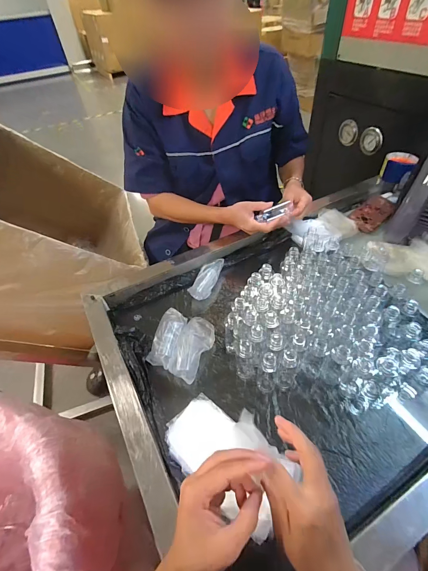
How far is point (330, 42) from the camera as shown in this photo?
3.182 ft

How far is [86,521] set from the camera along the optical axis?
0.485 meters

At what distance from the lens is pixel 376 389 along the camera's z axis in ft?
1.571

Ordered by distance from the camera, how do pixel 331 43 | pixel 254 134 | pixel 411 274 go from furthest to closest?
pixel 331 43
pixel 254 134
pixel 411 274

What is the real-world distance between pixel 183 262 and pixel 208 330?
203 mm

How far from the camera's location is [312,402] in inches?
18.81

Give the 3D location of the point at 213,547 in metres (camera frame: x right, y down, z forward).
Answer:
(-0.001, 0.245, 0.268)

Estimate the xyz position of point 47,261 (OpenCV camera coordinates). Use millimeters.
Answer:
(-391, -56, 673)

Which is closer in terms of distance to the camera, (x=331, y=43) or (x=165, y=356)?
(x=165, y=356)

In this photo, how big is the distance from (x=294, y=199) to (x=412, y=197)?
24.5 centimetres

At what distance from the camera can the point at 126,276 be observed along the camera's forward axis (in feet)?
2.129

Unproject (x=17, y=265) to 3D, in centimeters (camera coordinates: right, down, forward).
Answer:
(-43.4, -4.4, 63.1)

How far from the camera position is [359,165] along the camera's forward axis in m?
1.037

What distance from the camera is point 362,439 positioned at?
0.440m

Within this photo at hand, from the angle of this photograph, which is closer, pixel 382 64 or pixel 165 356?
pixel 165 356

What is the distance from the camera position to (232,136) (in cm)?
68.7

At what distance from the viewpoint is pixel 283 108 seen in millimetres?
688

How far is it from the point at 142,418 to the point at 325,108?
1.229 m

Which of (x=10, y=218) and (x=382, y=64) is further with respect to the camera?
(x=10, y=218)

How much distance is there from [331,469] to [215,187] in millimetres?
643

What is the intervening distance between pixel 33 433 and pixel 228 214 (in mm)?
596

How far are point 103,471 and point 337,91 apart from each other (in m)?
1.346

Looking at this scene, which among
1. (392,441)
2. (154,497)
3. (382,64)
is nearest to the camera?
(154,497)
